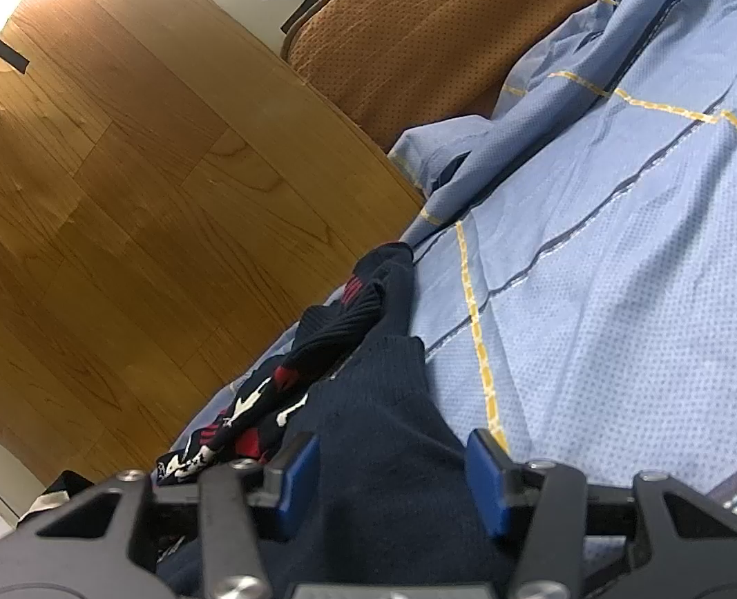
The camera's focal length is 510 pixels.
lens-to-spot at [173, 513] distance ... 0.086 m
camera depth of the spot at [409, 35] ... 0.468 m
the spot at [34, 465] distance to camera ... 0.700 m
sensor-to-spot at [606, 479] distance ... 0.116 m
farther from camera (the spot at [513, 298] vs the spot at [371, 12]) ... the spot at [371, 12]
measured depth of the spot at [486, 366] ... 0.199 m
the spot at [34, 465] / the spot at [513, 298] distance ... 0.832 m
